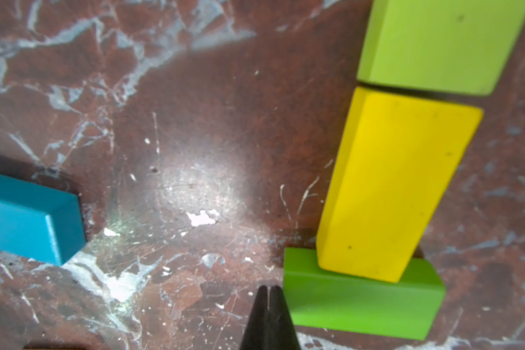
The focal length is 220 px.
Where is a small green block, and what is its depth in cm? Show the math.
Position in the image: (363, 298)
Opposite edges: (283, 287), (442, 301)
Size in pixels = √((442 − 283)² + (301 − 287)²) = 160 px
Actual size ≈ 6.0 cm
Distance from the camera = focal length × actual size ÷ size in pixels = 220 × 6.0 ÷ 160 = 8.2 cm
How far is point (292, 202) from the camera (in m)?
0.091
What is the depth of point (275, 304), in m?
0.081
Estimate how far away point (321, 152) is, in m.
0.081
